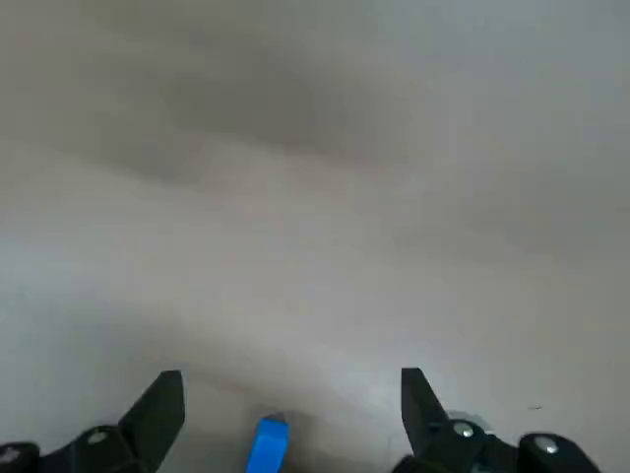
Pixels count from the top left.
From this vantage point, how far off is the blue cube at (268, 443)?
That's 9.4 inches.
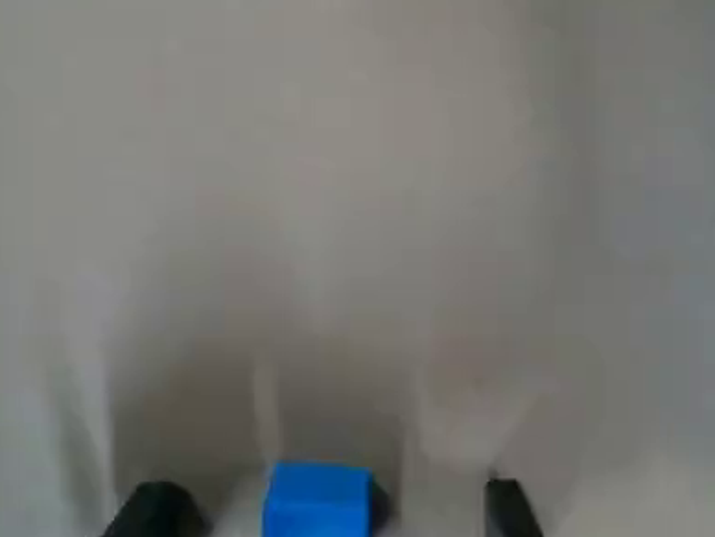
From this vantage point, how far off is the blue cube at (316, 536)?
That's 5.2 inches.
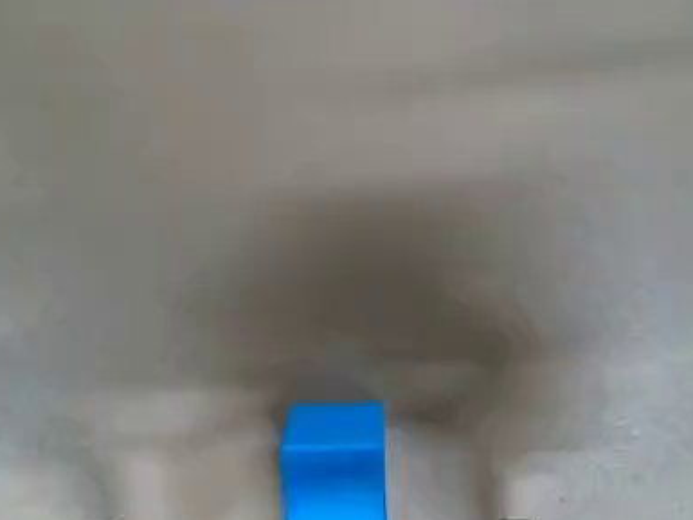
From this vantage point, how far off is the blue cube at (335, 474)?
That's 5.0 inches.
